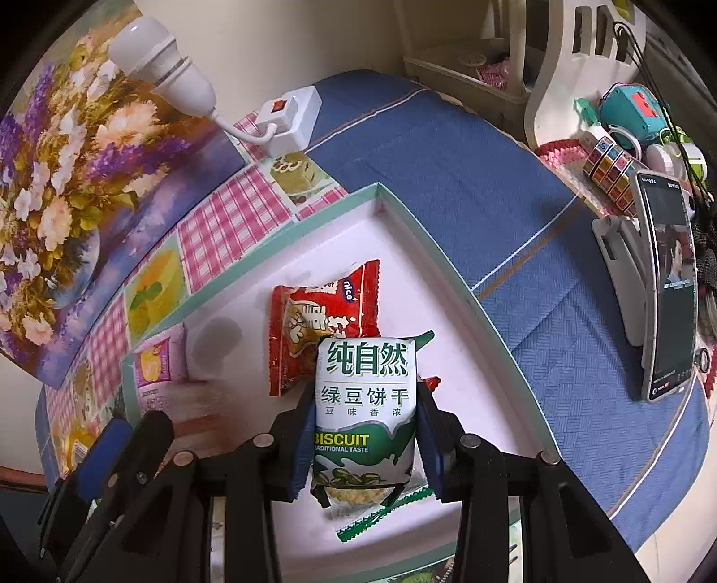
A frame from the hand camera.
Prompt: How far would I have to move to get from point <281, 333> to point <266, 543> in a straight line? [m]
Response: As the crow flies, point <281, 333> to point <266, 543> is 0.127 meters.

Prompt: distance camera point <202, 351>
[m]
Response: Looking through the camera, point <202, 351> is about 0.202 meters away.

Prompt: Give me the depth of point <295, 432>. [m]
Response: The camera sees point <295, 432> at a depth of 0.082 meters.

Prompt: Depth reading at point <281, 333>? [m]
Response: Measured from the camera, point <281, 333> is 0.160 meters away.

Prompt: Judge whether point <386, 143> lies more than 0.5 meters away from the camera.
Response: no

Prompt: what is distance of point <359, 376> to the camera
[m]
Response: The distance between the lens and point <359, 376> is 0.105 meters.

